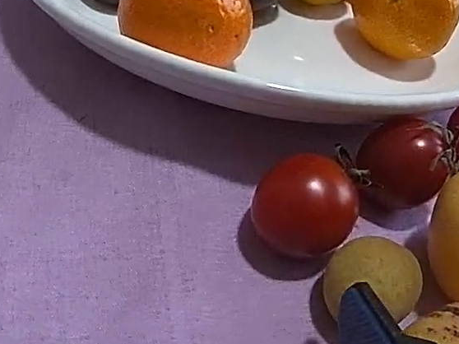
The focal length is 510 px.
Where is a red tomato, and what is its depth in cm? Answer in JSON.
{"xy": [305, 203], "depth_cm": 13.4}
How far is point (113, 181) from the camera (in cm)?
16.4
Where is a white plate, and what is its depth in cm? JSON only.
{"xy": [314, 70], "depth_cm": 19.7}
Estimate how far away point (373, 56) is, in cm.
20.8
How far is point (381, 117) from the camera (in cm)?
15.2
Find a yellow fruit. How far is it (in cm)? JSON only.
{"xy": [377, 262], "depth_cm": 12.3}
